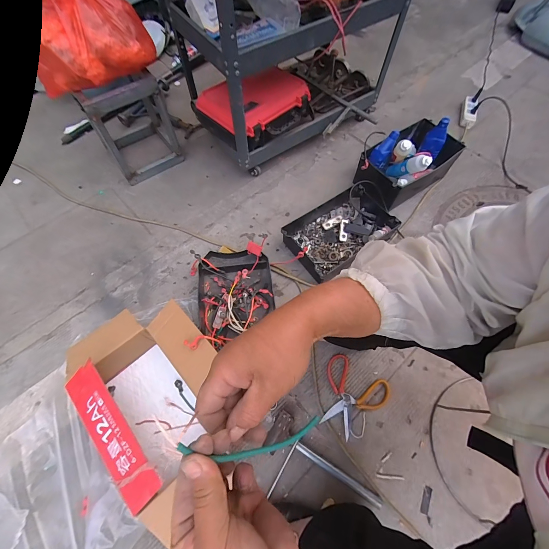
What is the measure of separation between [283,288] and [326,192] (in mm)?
429

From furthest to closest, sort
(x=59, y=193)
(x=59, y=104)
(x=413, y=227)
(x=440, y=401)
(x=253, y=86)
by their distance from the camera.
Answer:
(x=59, y=104) → (x=59, y=193) → (x=413, y=227) → (x=253, y=86) → (x=440, y=401)

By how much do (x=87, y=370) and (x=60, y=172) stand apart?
3.114 ft

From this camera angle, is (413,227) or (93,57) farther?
(413,227)

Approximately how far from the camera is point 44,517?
63.6 centimetres

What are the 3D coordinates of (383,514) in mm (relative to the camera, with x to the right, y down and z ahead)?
(252, 557, 629)

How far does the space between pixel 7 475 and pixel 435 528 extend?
102.5 centimetres

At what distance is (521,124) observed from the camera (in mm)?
1104

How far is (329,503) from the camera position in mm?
633

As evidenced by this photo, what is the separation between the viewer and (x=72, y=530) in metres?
0.616

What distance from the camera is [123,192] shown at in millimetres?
1057

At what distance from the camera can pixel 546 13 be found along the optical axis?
112.3 centimetres

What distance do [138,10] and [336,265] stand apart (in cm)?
186.1

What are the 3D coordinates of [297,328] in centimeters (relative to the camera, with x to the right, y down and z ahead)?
(2.0, 4.6, 23.0)

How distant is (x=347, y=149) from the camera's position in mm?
1104

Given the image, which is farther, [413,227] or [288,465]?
[413,227]

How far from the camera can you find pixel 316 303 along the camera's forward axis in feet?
0.792

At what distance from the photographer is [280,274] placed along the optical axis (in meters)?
0.893

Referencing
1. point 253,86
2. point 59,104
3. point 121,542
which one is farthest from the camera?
point 59,104

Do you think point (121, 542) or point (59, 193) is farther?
point (59, 193)

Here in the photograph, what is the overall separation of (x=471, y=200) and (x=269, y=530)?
117.3 centimetres

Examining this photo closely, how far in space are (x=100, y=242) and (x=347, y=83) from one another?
1129mm

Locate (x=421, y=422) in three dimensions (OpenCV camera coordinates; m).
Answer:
(0.386, 0.388, 0.711)
